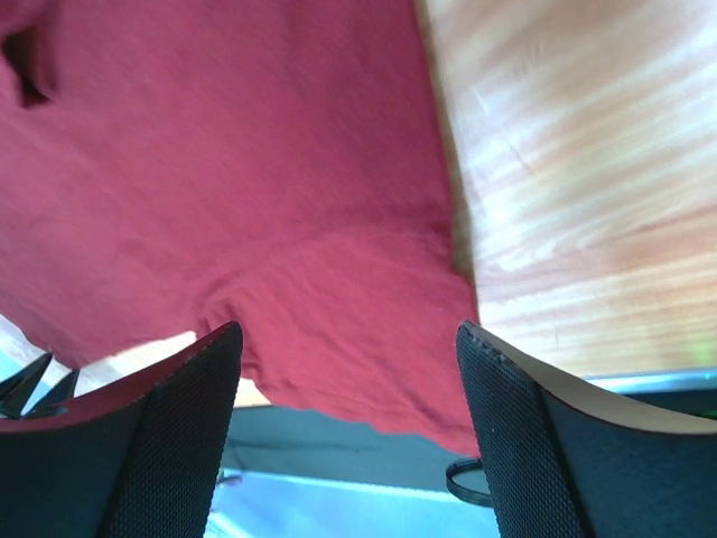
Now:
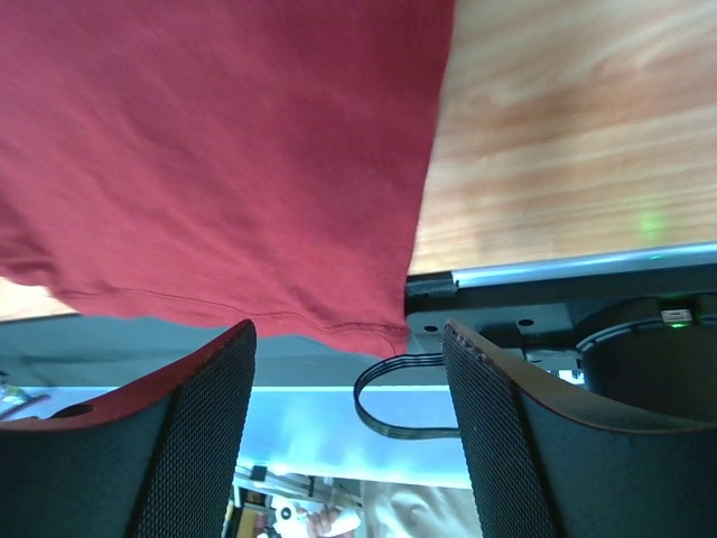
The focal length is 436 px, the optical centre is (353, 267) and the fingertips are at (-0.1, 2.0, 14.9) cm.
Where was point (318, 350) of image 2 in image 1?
[435, 451]
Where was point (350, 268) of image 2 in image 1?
[444, 378]
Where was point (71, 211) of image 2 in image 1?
[275, 331]
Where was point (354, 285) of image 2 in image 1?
[450, 392]
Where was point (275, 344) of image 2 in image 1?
[401, 443]
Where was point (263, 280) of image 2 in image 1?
[387, 385]
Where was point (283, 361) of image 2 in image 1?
[412, 462]
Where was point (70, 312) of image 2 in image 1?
[266, 403]
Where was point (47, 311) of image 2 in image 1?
[252, 402]
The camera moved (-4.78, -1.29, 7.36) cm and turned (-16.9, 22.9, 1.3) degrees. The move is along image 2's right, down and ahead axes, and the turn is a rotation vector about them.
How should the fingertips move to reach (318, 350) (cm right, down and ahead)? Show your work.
In image 1: (435, 451)
Lens distortion: small
With the camera's turn undone = (435, 451) rotated by (16.9, -22.9, -1.3) degrees = (260, 312)
Shift in x = 260 - 318 = -58 px
Pixels from centre = 260 - 353 = -93 px
Depth = (focal length · move right - pixels from centre · move ahead) / shift = (436 · (-4.78) - (-93) · 7.36) / (-58) = (-2084.08 - (-684.48)) / (-58) = -1399.6 / (-58) = 24.1 cm
Right of the camera = (x - centre x) · depth / focal length = (318 - 353) · 24.1 / 436 = -1.9 cm
Down from the camera = (y - centre y) · depth / focal length = (350 - 267) · 24.1 / 436 = 4.6 cm
Offset = (right, down, depth) - fingertips = (-1.9, 4.6, 24.1) - (-0.1, 2.0, 14.9) = (-1.8, 2.6, 9.2) cm
Is that point where the fingertips would close? no
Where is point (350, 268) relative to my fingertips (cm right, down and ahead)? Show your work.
In image 1: (444, 378)
Lens distortion: small
With the camera's turn undone = (444, 378) rotated by (16.9, -22.9, -1.3) degrees = (267, 245)
Shift in x = 267 - 350 = -83 px
Pixels from centre = 267 - 353 = -86 px
Depth = (focal length · move right - pixels from centre · move ahead) / shift = (436 · (-4.78) - (-86) · 7.36) / (-83) = (-2084.08 - (-632.96)) / (-83) = -1451.12 / (-83) = 17.5 cm
Right of the camera = (x - centre x) · depth / focal length = (350 - 353) · 17.5 / 436 = -0.1 cm
Down from the camera = (y - centre y) · depth / focal length = (268 - 267) · 17.5 / 436 = 0.0 cm
Offset = (right, down, depth) - fingertips = (-0.1, 0.0, 17.5) - (-0.1, 2.0, 14.9) = (0.0, -2.0, 2.6) cm
Is that point where the fingertips would close? no
